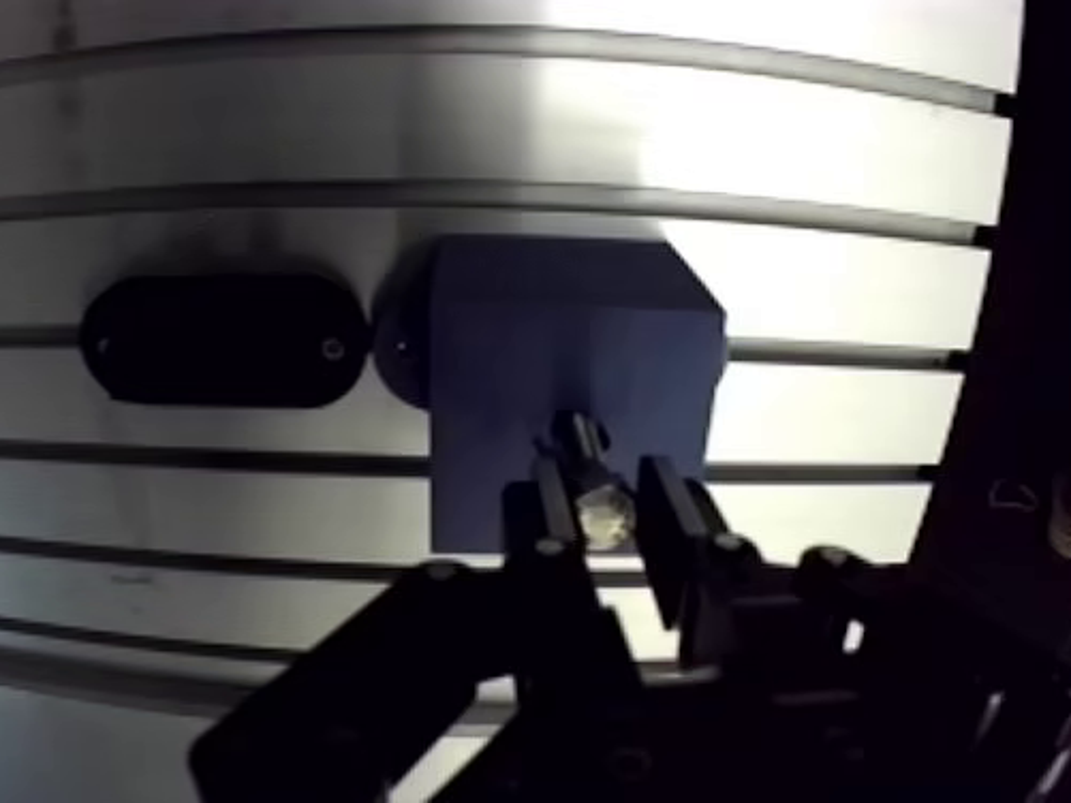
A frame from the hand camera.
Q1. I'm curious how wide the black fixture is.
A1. About 4 cm

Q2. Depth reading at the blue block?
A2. About 21 cm

